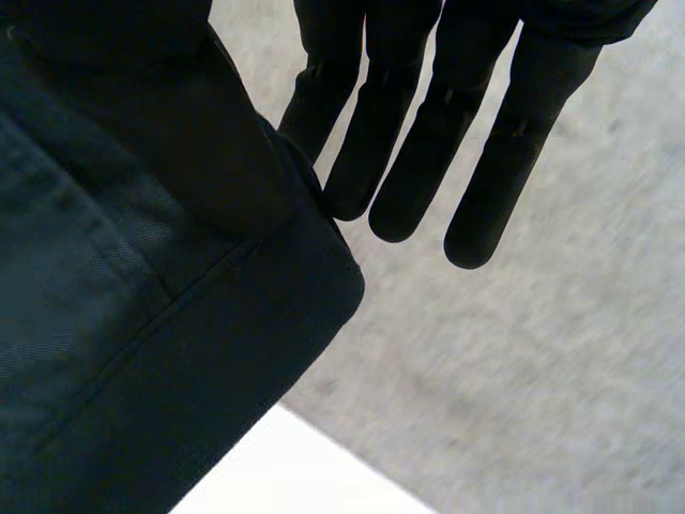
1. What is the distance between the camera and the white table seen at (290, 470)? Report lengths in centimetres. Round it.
It's about 55 centimetres away.
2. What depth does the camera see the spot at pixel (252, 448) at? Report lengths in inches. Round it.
Depth: 22 inches.
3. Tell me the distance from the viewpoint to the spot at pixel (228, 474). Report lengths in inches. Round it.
Around 19 inches.
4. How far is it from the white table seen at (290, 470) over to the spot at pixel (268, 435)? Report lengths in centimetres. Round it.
7 centimetres
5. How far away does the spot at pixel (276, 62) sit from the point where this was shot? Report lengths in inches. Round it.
That's 27 inches.
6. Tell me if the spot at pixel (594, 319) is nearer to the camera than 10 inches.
No
